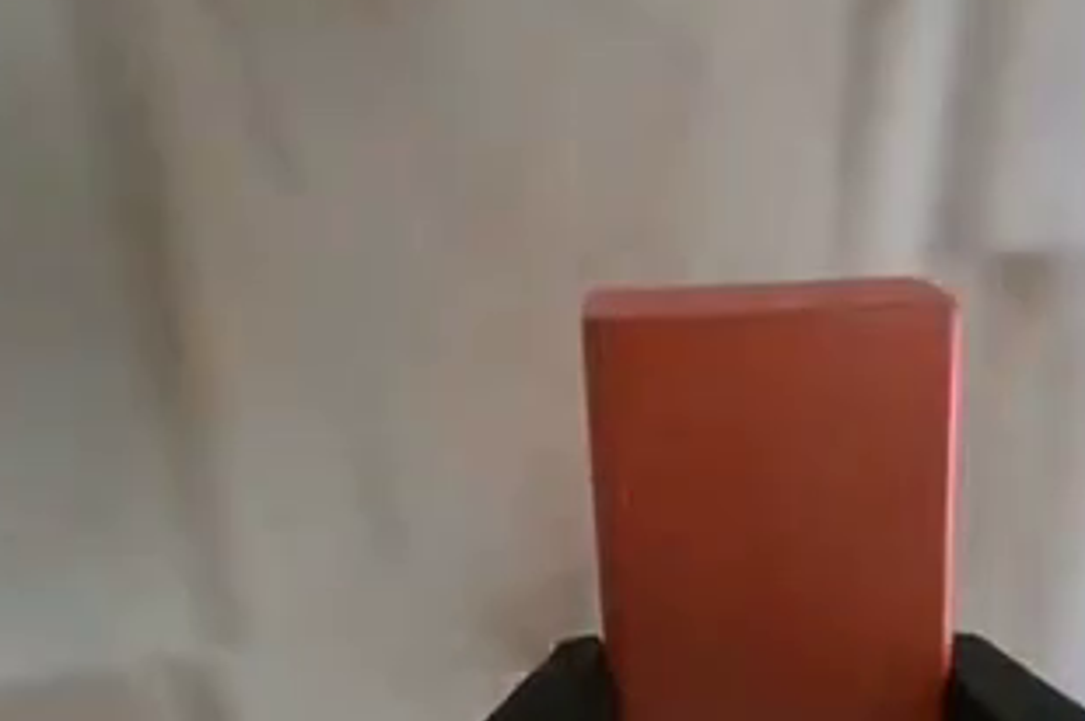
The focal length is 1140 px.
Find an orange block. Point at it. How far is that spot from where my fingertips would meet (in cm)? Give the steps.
Where the fingertips would meet: at (766, 684), depth ≈ 10.9 cm
Orange block: at (768, 386), depth ≈ 8.6 cm
Ahead = object depth − fingertip depth = 8.6 − 10.9 = -2.3 cm
Right of the fingertips ≈ -0.2 cm
Down from the fingertips ≈ -2.6 cm
Distance = √(ahead² + right² + down²) = √((-2.3)² + (-0.2)² + (-2.6)²) = 3.5 cm
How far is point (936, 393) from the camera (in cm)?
8.6
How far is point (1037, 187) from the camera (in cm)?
14.6
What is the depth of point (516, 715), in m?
0.09
